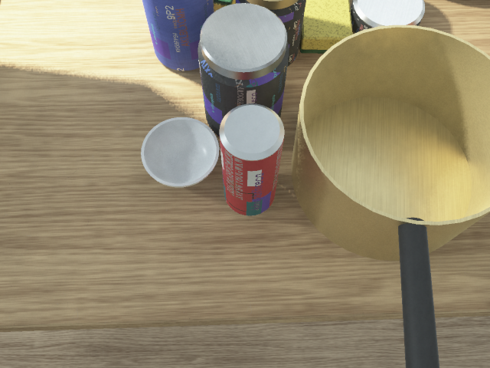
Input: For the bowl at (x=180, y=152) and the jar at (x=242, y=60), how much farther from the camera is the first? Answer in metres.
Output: 0.106 metres behind.
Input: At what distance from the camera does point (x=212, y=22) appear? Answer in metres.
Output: Its depth is about 0.449 metres.
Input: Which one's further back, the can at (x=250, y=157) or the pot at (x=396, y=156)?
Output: The pot.
